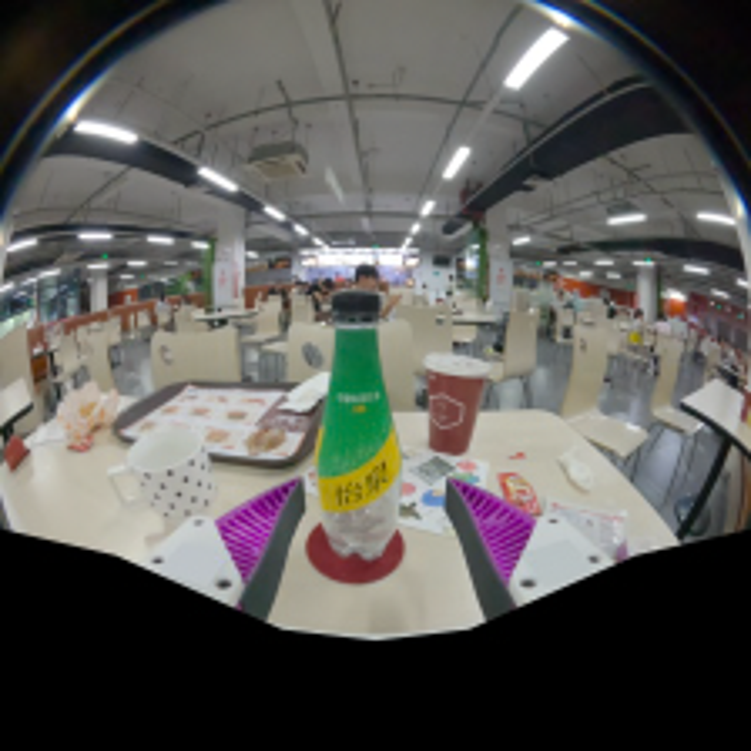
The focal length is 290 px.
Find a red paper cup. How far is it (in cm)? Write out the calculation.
Pixel: (454, 383)
Edge pixels: (430, 405), (477, 405)
Size in pixels = 477 - 430 = 47 px
True size: about 6.3 cm
Depth = focal length * true size / size in pixels = 290 * 6.3 / 47 = 38.9 cm
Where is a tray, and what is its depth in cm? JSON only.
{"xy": [155, 403], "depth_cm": 49.4}
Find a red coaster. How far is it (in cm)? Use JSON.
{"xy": [353, 568], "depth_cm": 20.9}
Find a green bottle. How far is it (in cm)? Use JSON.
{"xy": [357, 457], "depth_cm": 14.4}
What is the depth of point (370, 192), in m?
5.738
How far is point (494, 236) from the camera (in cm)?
596.8
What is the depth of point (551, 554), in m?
0.066
